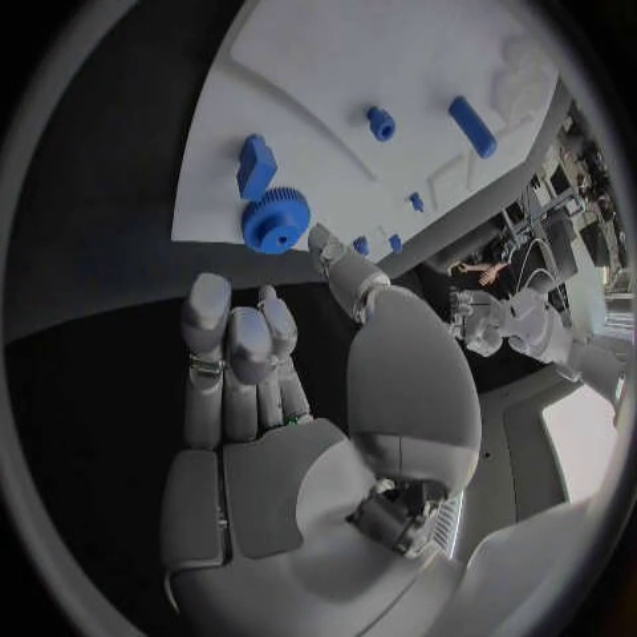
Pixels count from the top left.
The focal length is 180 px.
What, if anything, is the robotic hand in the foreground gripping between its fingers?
The robotic hand does not appear to be gripping anything between its fingers.
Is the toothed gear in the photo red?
No, the toothed gear is blue.
Let me know the depth of the small blue block at (x=256, y=163). Answer in inches.
2.8 in
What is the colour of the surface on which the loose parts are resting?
White or light grey
